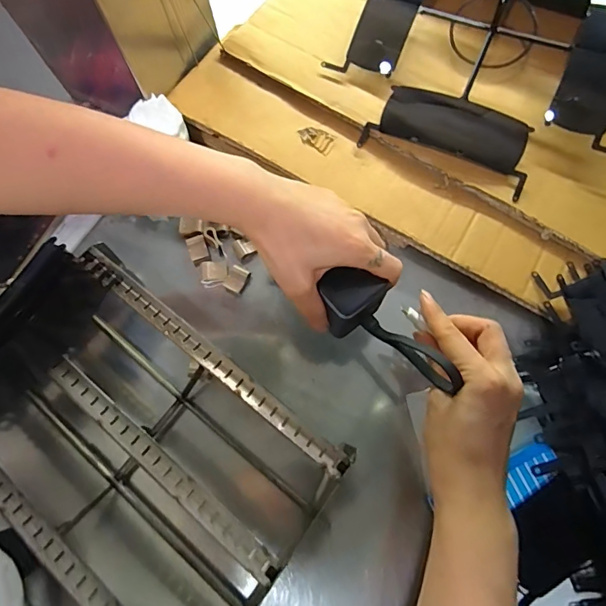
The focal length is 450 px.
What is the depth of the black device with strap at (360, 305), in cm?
35.4
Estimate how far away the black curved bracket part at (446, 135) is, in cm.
48.5
